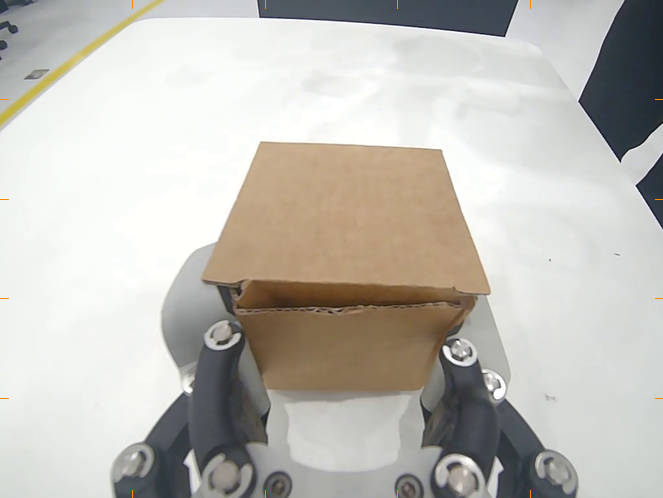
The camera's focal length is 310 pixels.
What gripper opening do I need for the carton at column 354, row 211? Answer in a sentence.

The carton at column 354, row 211 is approximately 8.9 centimetres in width.

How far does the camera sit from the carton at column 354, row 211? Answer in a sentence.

The carton at column 354, row 211 has a depth from the camera of 11.5 centimetres.

